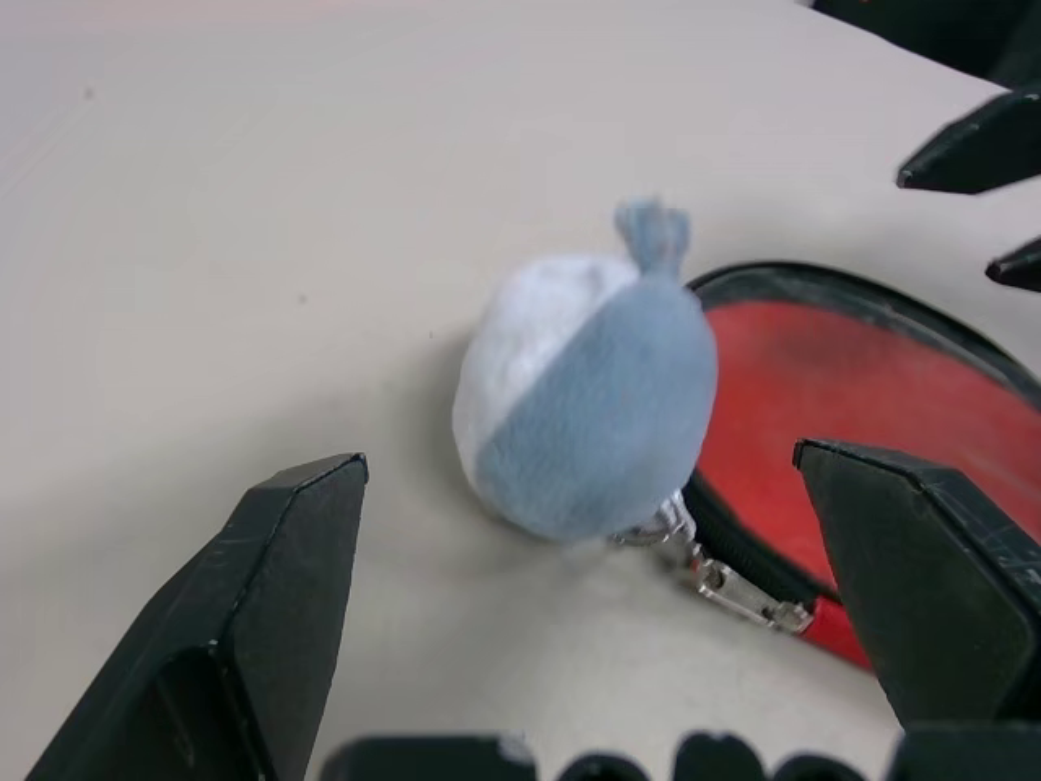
<question>Jaw opening for the small soft toy?
(A) 29mm (B) 43mm (C) 65mm (D) 19mm</question>
<answer>C</answer>
